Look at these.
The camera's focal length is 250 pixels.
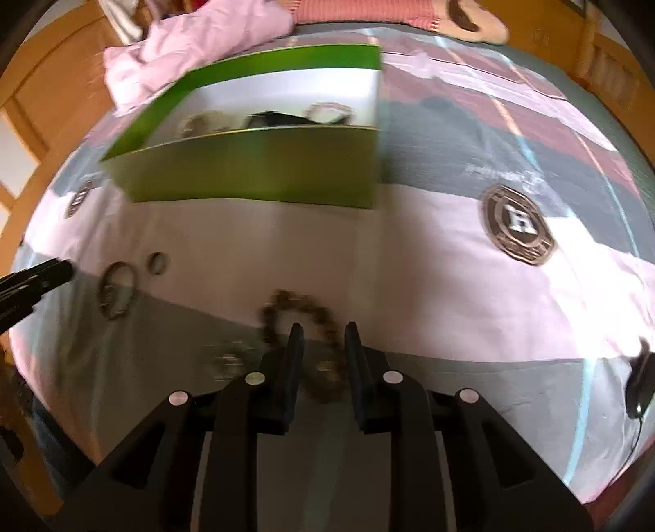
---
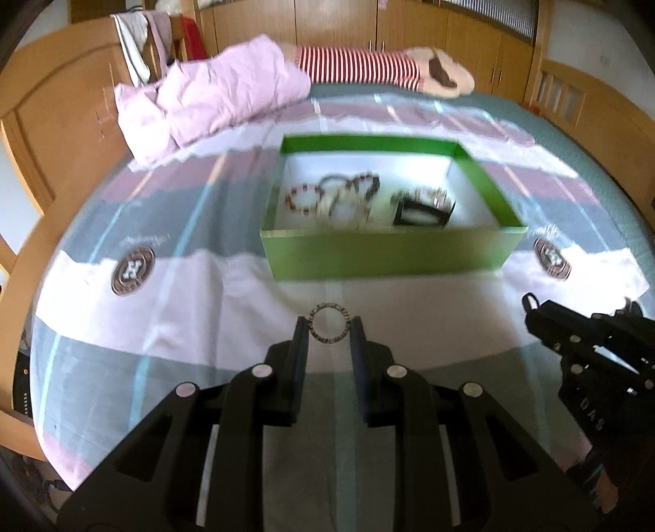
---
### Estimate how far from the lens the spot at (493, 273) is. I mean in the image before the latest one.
Its depth is about 15.1 cm.

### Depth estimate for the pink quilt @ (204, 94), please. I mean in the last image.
The pink quilt @ (204, 94) sits about 46.7 cm away.

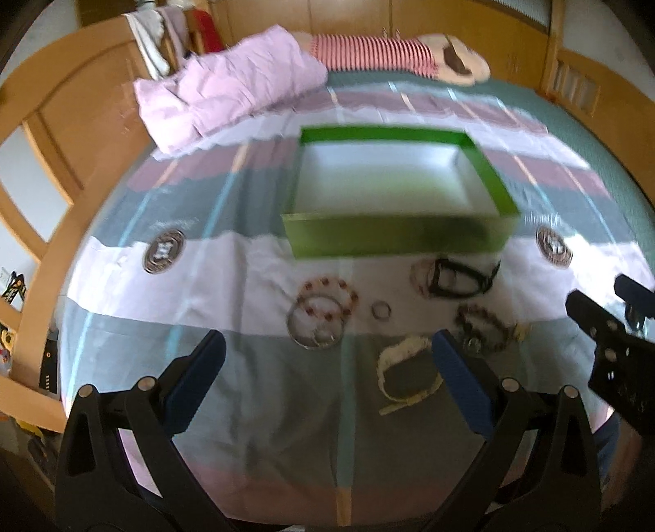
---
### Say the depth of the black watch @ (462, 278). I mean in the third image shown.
Somewhere near 26.8 cm.

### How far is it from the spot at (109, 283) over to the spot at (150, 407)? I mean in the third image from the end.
approx 13.2 cm

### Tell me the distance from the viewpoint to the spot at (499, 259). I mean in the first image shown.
Depth: 15.5 cm.

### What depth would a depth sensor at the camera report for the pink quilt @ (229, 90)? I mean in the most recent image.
Looks like 49.9 cm.

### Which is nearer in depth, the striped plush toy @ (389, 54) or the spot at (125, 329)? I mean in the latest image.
The closer one is the spot at (125, 329).

